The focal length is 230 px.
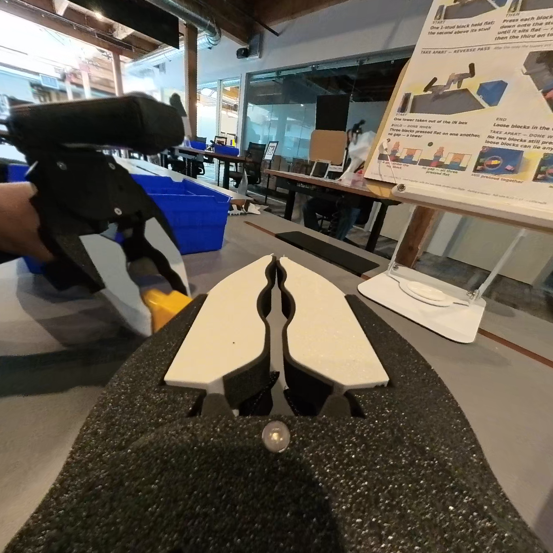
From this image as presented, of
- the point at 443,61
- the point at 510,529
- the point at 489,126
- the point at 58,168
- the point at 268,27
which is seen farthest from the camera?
the point at 268,27

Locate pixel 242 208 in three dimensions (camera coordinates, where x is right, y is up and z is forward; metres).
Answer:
(-0.109, 0.220, 0.756)

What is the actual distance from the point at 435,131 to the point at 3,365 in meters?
0.564

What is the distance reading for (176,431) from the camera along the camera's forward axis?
0.161ft

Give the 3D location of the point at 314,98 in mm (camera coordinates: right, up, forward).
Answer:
(698, 3258, 4243)

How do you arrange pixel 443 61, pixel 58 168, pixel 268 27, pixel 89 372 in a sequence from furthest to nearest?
pixel 268 27 → pixel 443 61 → pixel 89 372 → pixel 58 168

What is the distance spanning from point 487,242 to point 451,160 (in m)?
3.564

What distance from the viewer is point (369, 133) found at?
76.47 inches

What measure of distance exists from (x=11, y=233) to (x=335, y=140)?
6.834 feet

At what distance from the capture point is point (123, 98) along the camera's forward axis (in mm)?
134

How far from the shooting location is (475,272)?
2.830 meters

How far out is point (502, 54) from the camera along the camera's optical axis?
31.2cm

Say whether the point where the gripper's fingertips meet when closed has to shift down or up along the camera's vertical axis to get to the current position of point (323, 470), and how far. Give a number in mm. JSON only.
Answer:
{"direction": "down", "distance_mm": 47}

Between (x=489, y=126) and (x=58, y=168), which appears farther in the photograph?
(x=489, y=126)

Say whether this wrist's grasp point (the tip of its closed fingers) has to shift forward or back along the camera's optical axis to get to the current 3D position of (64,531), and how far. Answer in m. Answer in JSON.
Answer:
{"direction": "back", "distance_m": 0.106}

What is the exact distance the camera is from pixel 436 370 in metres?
0.252

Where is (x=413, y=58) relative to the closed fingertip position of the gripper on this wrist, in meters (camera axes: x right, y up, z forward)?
(0.215, 0.333, 0.222)

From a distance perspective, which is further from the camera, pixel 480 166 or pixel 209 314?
pixel 480 166

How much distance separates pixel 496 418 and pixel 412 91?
44.9cm

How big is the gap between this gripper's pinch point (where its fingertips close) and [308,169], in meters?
5.104

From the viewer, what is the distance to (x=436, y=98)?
350mm

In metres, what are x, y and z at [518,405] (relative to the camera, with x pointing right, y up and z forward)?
(0.235, -0.126, 0.226)

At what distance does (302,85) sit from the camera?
14.260ft

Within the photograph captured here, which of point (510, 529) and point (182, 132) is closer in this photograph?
point (510, 529)

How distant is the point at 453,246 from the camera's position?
319.9 cm

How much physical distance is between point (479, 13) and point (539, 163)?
9.02 inches

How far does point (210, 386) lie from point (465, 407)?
26.1 centimetres
